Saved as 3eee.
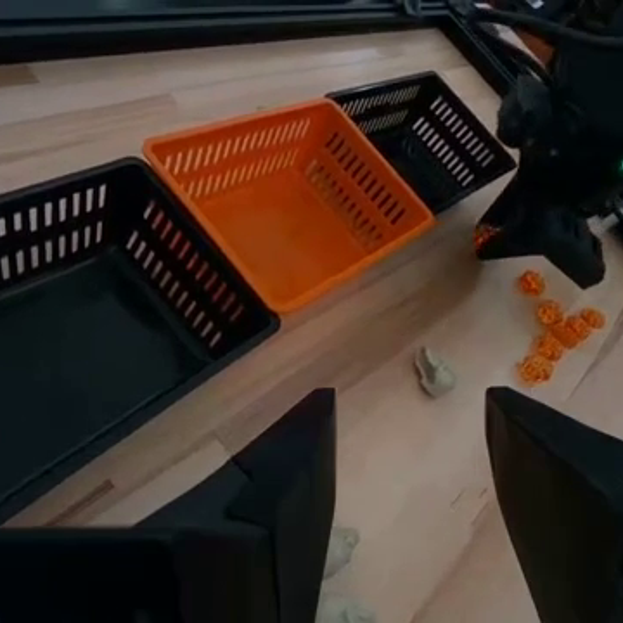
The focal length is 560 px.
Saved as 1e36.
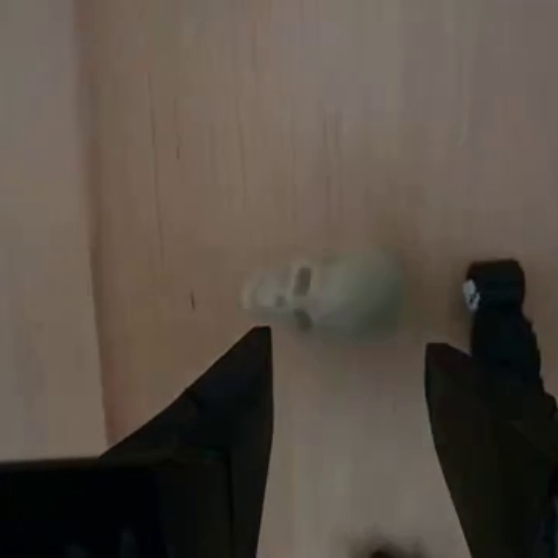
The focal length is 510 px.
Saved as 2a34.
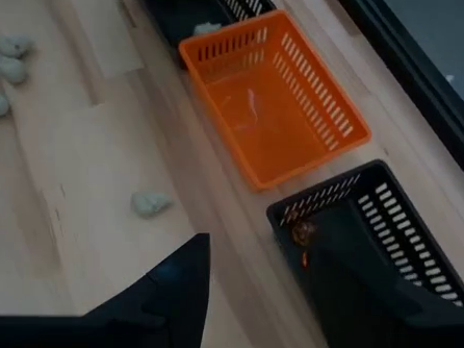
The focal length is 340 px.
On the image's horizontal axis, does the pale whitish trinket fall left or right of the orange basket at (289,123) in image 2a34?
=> Left.
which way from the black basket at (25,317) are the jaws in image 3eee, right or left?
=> Right.
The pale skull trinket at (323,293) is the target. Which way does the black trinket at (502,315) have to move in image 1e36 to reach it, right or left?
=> Left.
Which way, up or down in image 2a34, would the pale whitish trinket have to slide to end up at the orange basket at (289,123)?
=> Up.
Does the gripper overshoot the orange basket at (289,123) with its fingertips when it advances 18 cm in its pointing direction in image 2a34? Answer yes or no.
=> No.
